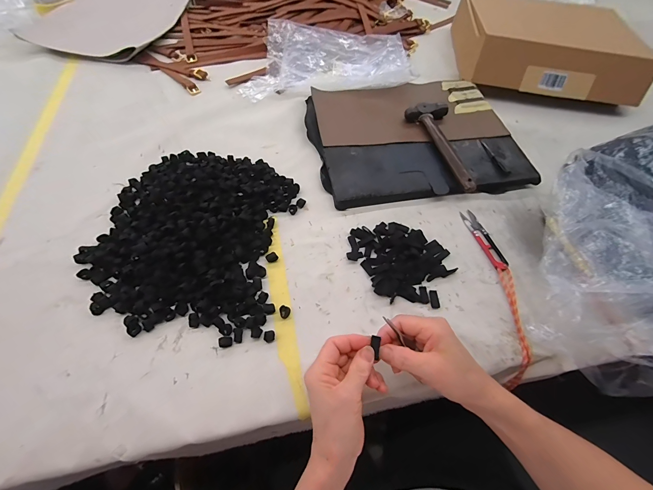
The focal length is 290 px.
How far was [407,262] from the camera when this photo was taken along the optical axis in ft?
1.287

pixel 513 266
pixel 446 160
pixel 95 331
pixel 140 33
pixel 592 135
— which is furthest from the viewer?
pixel 140 33

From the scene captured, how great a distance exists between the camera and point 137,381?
12.56 inches

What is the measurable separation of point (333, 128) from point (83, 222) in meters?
0.411

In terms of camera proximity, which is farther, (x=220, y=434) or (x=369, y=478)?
(x=369, y=478)

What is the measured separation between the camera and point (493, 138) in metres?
0.530

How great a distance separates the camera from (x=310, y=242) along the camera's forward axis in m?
0.417

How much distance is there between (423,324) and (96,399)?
1.152ft

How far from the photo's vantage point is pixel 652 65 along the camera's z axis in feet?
1.899

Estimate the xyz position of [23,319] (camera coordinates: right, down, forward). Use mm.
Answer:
(-364, 90, 345)

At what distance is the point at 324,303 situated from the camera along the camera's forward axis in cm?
37.3

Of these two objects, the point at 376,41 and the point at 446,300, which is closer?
the point at 446,300

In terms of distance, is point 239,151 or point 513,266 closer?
point 513,266

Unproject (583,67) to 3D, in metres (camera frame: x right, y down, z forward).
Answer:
(0.523, -0.361, 0.587)

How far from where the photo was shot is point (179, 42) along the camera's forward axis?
654 millimetres

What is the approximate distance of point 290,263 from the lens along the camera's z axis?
0.398 meters

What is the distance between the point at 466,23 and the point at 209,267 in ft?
2.569

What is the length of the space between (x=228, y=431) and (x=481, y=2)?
3.143 ft

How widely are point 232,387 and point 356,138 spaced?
0.422 m

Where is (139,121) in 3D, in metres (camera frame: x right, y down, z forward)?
(-0.343, -0.227, 0.528)

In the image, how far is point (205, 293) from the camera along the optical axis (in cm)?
35.5

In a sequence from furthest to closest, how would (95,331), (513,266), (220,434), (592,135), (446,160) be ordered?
(592,135), (446,160), (513,266), (95,331), (220,434)

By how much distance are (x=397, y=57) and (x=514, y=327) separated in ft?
1.863
